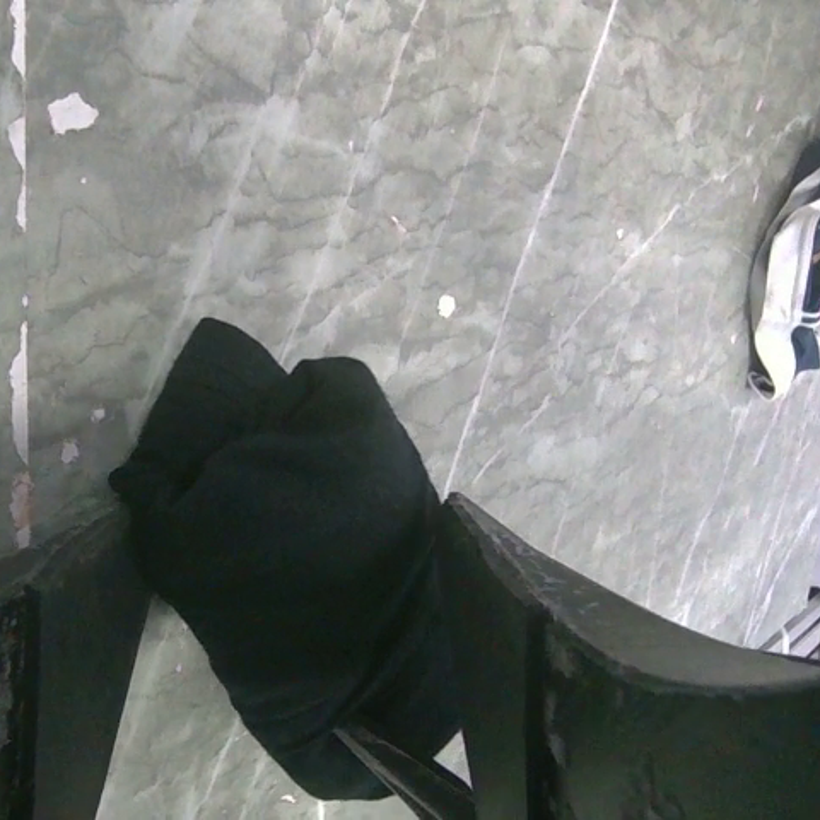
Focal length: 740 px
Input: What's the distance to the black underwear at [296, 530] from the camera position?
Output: 14.4 cm.
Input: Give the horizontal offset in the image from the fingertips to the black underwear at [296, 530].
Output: 0.2 cm to the right.
